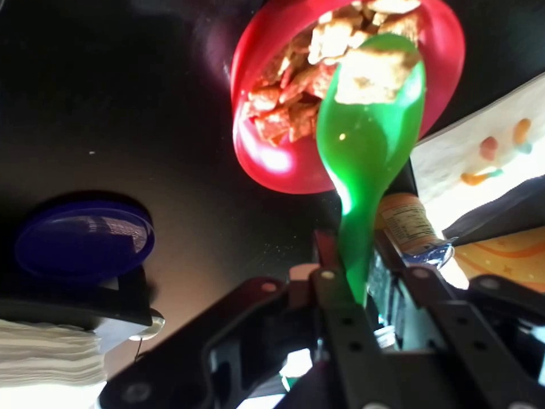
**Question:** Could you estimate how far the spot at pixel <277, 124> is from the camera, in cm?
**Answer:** 24.1

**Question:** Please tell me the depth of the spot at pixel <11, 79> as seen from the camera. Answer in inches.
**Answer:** 7.4

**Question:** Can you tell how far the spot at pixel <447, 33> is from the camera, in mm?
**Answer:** 202

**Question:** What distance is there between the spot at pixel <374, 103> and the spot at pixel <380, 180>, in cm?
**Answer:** 2.6

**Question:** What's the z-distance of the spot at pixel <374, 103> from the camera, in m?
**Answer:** 0.130

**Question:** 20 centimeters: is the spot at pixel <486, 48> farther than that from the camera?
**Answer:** Yes.

